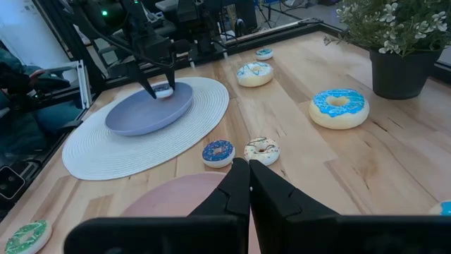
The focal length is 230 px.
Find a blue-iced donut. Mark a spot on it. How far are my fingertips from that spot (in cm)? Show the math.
Where the fingertips would meet: pixel (248, 167), depth ≈ 10.9 cm
Blue-iced donut: pixel (218, 154), depth ≈ 32.4 cm
Forward = object depth - fingertip depth = 32.4 - 10.9 = 21.5 cm
Right of the fingertips ≈ -2.1 cm
Down from the fingertips ≈ 1.8 cm
Total distance = √(forward² + right² + down²) = √(21.5² + (-2.1)² + 1.8²) = 21.7 cm
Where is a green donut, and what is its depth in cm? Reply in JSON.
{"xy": [30, 233], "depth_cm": 28.5}
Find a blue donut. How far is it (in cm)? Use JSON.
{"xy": [353, 106], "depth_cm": 31.8}
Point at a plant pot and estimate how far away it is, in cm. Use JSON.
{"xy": [399, 73], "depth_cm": 32.6}
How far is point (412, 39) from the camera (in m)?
0.255
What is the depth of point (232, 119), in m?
0.417
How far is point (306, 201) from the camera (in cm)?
6.6
